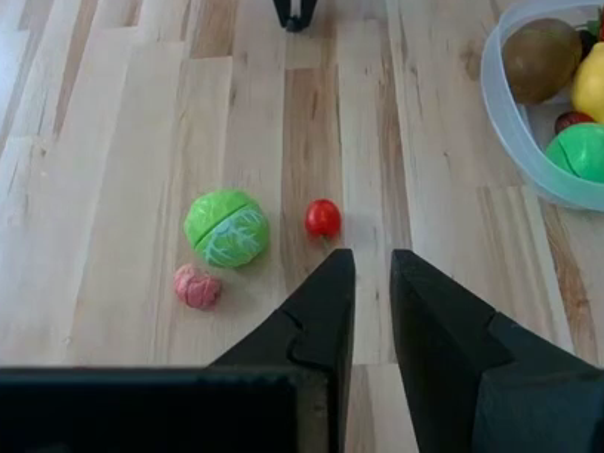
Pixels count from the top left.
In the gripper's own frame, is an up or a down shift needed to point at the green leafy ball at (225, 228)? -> down
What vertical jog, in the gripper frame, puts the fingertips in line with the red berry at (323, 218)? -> down 6.3 cm
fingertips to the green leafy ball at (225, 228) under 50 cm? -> yes
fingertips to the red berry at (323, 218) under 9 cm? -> no
